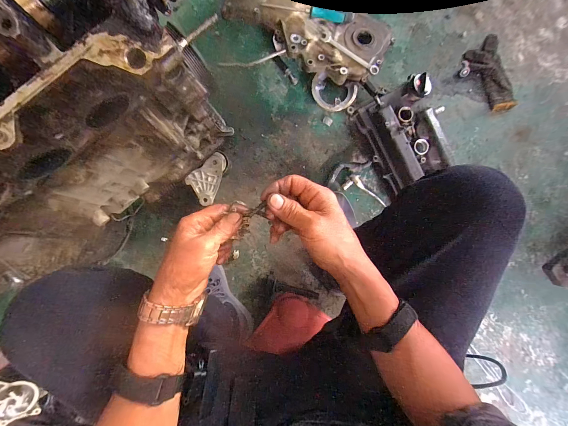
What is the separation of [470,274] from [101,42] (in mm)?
417

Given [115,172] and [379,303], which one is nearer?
[379,303]

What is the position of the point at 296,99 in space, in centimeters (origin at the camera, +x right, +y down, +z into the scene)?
(3.3, -30.6, 69.2)

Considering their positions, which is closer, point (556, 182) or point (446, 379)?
point (446, 379)

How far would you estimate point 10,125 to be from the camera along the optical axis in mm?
173

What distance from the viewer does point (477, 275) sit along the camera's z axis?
302 millimetres

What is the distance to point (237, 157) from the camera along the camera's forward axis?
2.249ft

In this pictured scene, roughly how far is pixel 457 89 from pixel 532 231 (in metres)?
0.429

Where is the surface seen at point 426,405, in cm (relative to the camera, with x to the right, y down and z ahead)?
(15.0, 20.3, 27.1)

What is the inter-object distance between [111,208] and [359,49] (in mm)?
646

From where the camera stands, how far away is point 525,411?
71.6 cm

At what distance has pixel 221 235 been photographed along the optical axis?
10.94 inches

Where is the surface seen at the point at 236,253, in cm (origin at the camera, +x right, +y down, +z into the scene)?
(-12.5, 10.7, 68.1)

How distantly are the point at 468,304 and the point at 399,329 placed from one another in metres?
0.109

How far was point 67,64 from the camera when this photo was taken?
0.175 m

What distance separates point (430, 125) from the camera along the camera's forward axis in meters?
0.612

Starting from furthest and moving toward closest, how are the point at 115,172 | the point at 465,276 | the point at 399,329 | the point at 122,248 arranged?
the point at 122,248 > the point at 115,172 > the point at 465,276 > the point at 399,329

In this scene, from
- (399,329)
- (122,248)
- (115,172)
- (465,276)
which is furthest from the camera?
(122,248)

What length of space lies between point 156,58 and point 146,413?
312 millimetres

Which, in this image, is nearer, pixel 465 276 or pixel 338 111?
pixel 465 276

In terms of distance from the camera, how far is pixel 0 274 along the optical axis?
0.368 meters

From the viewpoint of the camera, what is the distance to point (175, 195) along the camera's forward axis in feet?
2.176

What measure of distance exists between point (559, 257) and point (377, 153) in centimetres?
51.2
